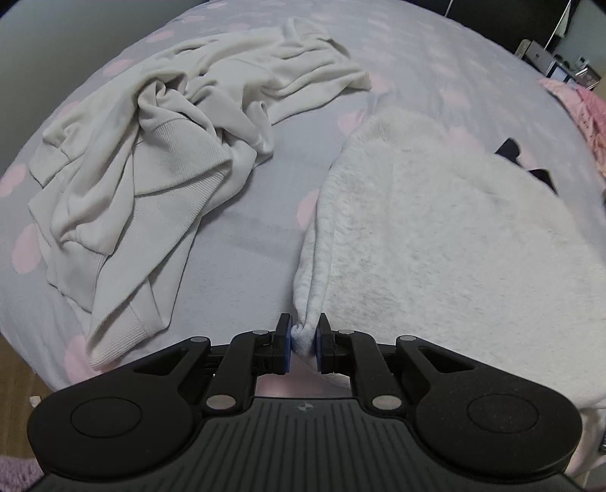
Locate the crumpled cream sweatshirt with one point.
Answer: 159,151
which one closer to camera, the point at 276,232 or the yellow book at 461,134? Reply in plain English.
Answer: I don't see any yellow book in this image.
